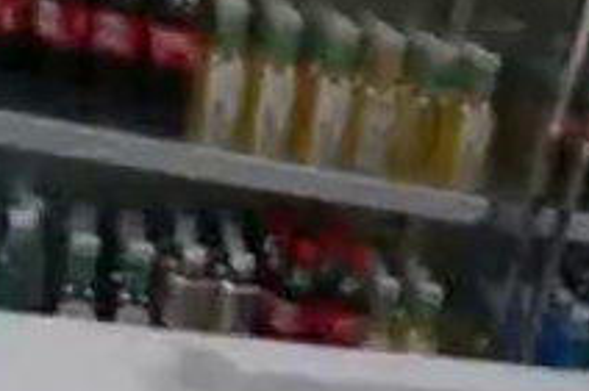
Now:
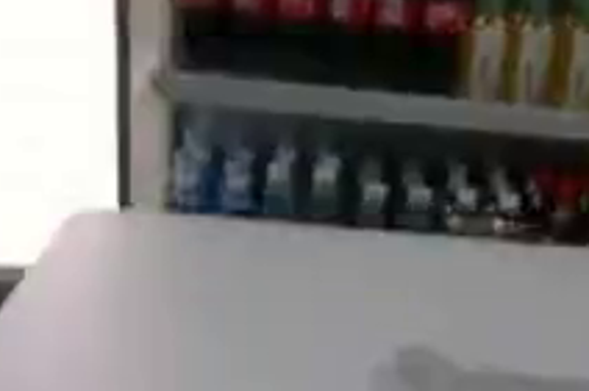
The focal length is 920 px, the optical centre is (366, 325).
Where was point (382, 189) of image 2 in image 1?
[94, 241]
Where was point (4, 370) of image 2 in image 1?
out of view
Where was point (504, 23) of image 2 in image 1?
[243, 62]
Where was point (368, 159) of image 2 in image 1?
[79, 204]
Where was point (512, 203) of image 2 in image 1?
[245, 264]
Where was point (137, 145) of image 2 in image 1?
out of view
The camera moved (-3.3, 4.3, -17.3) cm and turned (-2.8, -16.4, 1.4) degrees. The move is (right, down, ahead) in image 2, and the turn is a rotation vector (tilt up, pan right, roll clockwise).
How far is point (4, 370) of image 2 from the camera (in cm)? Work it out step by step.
In image 1: out of view, so can't triangulate
Estimated depth ~ 44.0 cm
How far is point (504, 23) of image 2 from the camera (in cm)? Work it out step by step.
In image 1: (243, 62)
Lens distortion: small
Without the rotation = (243, 62) rotated by (2.8, 16.4, -1.4) degrees = (501, 12)
Parallax in y = 12 - 23 = -11 px
Pixels from centre = 12 - 325 = -313 px
Depth = (focal length * move down - pixels from centre * move ahead) / parallax = (920 * 4.3 - (-313) * (-17.3)) / (-11) = (3956 - 5414.9) / (-11) = -1458.9 / (-11) = 132.6 cm
